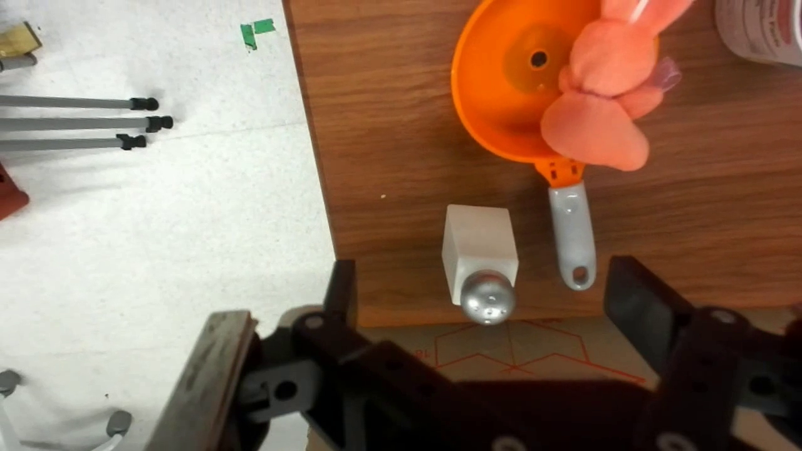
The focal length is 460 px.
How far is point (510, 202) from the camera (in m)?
0.271
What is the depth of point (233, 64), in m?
0.964
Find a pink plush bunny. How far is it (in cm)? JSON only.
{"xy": [607, 62], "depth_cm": 19.3}
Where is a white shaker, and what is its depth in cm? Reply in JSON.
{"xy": [481, 235], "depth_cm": 24.1}
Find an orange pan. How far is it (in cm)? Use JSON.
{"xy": [485, 99], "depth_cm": 23.3}
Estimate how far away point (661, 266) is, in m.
0.281
